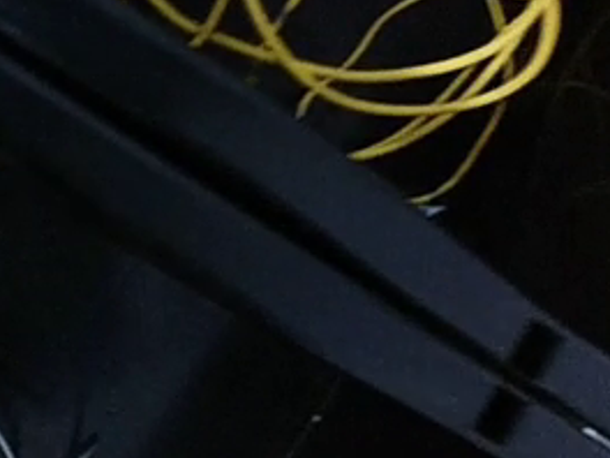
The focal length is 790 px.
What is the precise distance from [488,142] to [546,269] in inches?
1.76

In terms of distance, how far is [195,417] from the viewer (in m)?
0.167

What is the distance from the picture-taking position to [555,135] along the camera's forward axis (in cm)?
16.4

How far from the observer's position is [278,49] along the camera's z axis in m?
0.125

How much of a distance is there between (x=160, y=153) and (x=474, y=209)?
0.352ft

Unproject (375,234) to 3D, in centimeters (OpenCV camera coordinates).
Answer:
(0.8, 0.1, 8.9)

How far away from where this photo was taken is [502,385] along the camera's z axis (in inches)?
3.94

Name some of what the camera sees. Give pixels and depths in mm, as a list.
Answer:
- divider wall (155, 109): 77 mm

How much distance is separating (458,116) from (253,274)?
10.6 cm

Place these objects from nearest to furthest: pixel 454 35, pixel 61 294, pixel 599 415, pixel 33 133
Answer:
1. pixel 33 133
2. pixel 599 415
3. pixel 61 294
4. pixel 454 35

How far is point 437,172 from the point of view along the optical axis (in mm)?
177

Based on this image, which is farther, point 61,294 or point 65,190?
point 61,294

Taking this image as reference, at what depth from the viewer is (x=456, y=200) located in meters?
0.178

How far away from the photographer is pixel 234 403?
0.557ft

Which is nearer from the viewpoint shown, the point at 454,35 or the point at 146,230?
the point at 146,230

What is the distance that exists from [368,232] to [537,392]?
3.6 centimetres

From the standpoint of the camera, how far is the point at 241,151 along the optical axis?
8.1cm

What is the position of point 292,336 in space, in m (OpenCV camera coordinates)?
(-0.001, 0.012, 0.087)
